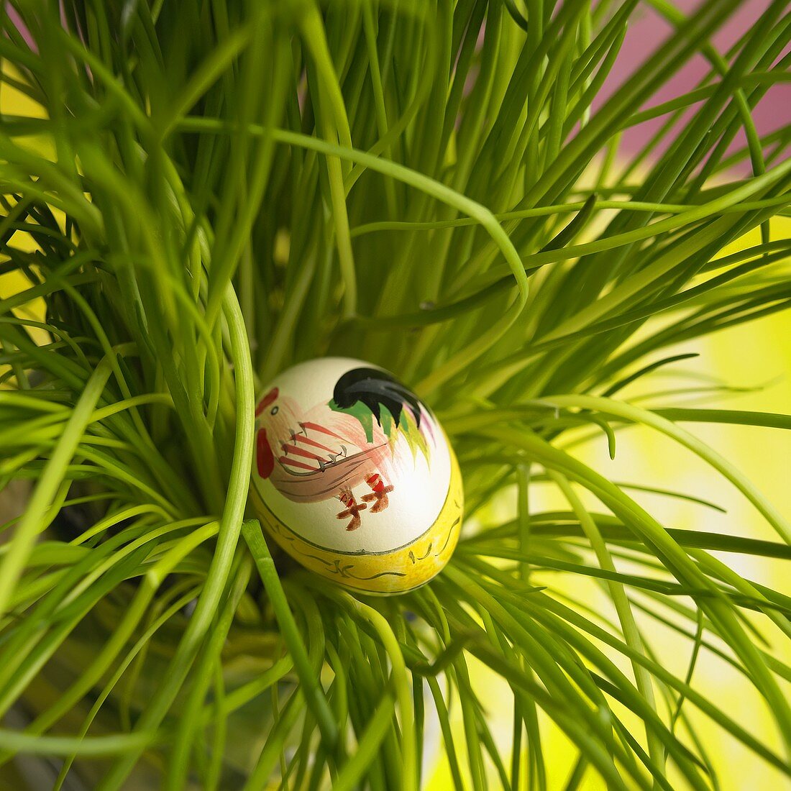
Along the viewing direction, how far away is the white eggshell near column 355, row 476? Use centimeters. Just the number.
22.8
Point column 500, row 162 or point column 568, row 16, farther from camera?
point column 500, row 162
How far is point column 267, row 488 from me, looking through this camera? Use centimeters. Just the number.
23.4
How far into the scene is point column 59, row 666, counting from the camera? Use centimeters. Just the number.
26.3
